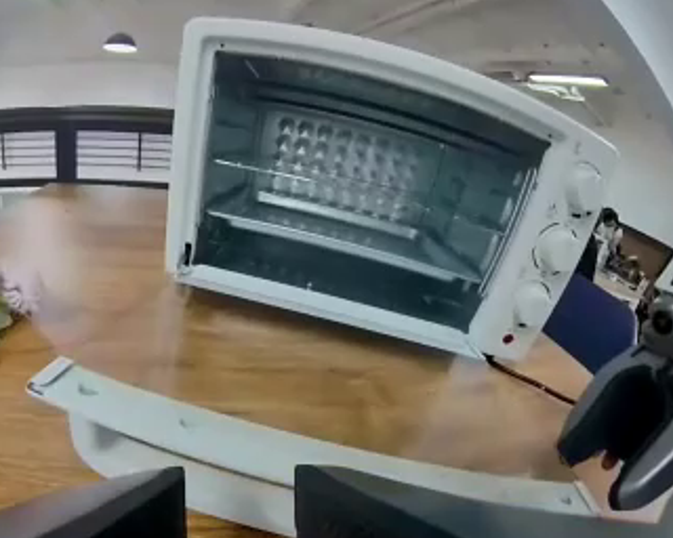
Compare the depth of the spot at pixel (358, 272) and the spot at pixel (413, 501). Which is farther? The spot at pixel (358, 272).
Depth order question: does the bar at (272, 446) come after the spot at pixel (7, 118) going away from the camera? No.
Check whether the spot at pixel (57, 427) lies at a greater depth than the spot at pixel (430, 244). No.
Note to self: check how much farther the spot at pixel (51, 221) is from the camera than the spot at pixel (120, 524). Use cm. Approx. 34.8 centimetres.
